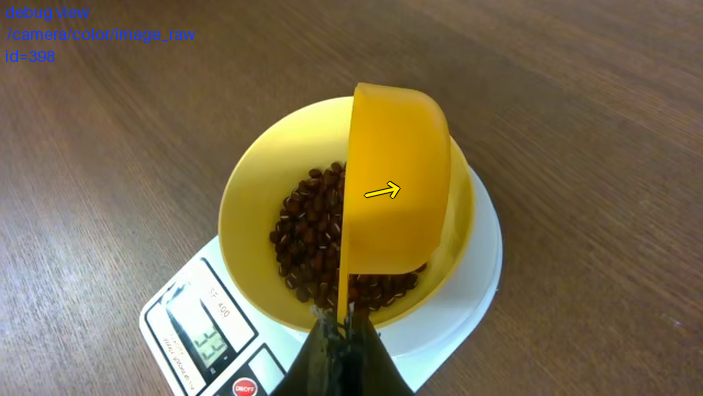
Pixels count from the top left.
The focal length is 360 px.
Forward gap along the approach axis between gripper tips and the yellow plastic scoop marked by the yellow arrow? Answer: Approx. 0.032m.
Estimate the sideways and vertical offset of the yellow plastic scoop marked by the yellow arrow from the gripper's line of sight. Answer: Approximately 0.015m right and 0.027m up.
